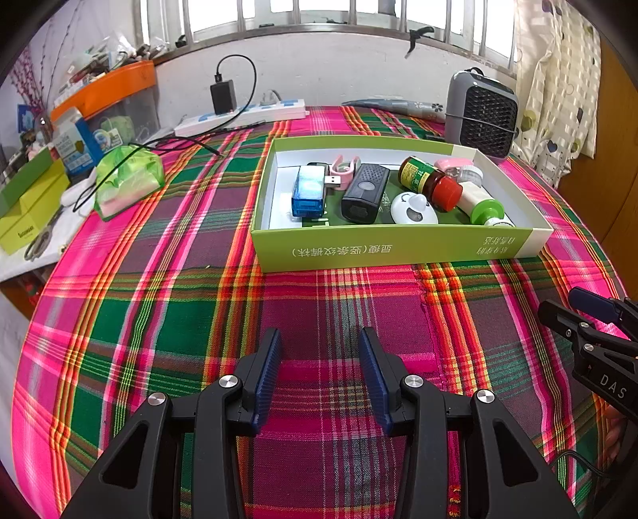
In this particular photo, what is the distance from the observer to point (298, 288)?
14.7 cm

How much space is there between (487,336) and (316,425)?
112mm

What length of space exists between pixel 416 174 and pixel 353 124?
0.752ft

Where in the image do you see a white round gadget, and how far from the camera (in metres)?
(413,208), 0.161 metres

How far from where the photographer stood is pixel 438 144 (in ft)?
0.732

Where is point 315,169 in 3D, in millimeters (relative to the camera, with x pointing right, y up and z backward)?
(-2, 82, -185)

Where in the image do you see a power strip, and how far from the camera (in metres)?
(243, 116), 0.359 metres

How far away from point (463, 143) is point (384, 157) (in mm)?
139

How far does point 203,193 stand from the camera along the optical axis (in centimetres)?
22.1

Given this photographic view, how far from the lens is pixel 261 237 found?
5.12 inches

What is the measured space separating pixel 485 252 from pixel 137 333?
250mm

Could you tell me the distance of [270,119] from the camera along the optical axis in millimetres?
371

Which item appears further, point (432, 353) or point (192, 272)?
point (192, 272)

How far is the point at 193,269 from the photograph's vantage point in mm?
159

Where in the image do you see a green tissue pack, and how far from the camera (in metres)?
(128,180), 0.198 metres

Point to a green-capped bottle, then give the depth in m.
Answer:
[481, 202], 0.158 m

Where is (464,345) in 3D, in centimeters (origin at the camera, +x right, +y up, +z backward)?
(8.4, -4.2, -12.0)

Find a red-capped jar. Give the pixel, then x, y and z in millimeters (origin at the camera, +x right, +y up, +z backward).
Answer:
[429, 182], at (93, 74, -181)

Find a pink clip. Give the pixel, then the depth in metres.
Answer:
[344, 170], 0.206 metres

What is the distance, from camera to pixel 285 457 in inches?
3.46

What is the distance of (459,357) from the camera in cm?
11.5

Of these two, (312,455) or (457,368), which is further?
(457,368)

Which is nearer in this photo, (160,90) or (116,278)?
(116,278)
